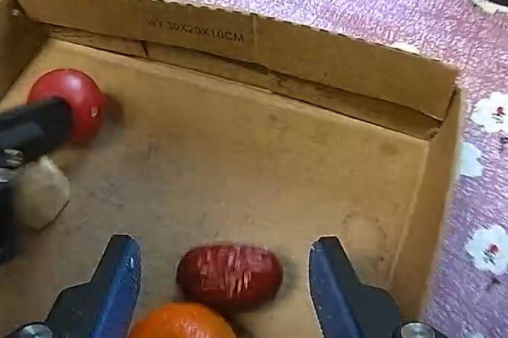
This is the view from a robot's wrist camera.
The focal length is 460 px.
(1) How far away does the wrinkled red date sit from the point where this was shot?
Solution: Around 13.2 centimeters.
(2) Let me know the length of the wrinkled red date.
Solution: around 3.2 centimeters
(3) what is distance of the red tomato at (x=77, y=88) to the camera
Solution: I'd estimate 17.5 centimeters.
